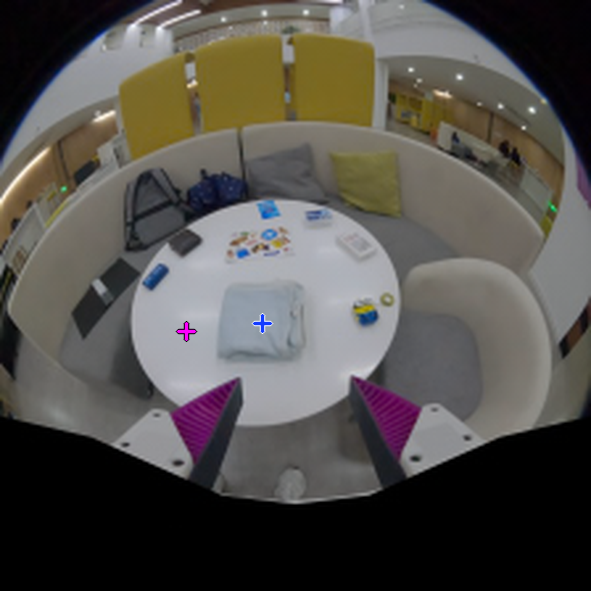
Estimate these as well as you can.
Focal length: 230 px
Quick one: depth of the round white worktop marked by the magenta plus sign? It's 21.5 inches away.
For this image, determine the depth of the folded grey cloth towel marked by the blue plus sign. 20.2 inches from the camera.
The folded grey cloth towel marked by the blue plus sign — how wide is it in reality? 7.5 inches or so.
